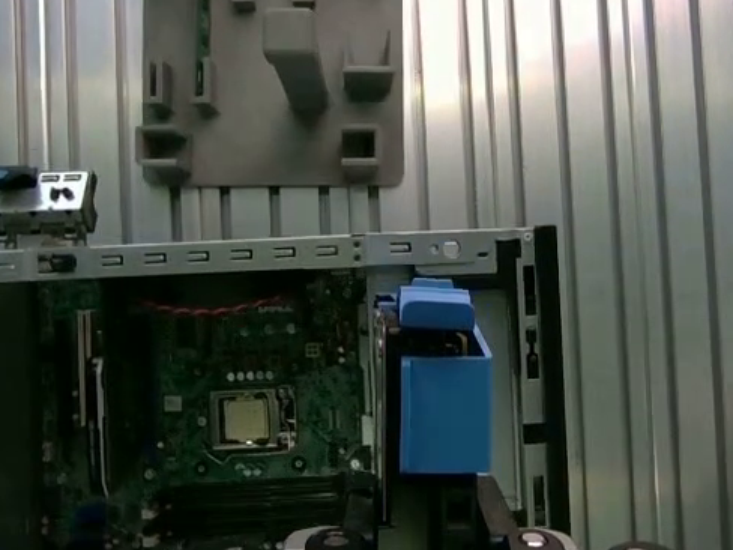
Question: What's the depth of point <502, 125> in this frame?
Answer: approx. 48.1 cm

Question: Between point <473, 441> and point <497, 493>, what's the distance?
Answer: approx. 1.4 cm

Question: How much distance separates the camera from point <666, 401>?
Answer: approx. 48.3 cm

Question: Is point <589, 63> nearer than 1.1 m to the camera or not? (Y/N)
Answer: Y

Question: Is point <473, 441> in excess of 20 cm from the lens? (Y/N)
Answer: N

